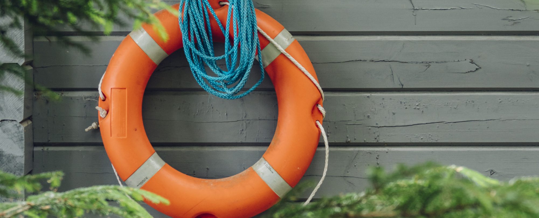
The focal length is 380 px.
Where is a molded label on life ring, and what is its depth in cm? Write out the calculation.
Position in the image: (118, 112)
Edge pixels: (118, 87), (118, 137)
Span in pixels = 137 - 87 = 50 px
True span ≈ 16.5 cm
Distance = focal length × true span / span in pixels = 380 × 16.5 / 50 = 125.4 cm
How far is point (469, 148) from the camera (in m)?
1.459
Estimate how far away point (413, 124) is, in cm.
144.7
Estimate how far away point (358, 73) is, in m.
1.433
